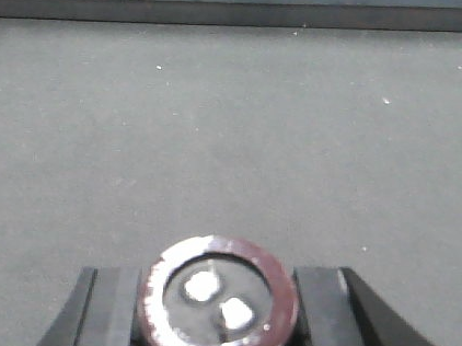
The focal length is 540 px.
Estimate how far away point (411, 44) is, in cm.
78.8
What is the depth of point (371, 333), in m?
0.088
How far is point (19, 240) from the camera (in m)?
0.534
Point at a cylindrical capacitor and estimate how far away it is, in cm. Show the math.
Location: (218, 304)
Endpoints: (143, 338), (289, 338)
Apparent size = 289 - 143 = 146 px
True size ≈ 2.4 cm
Depth = focal length · true size / apparent size = 540 · 2.4 / 146 = 8.9 cm
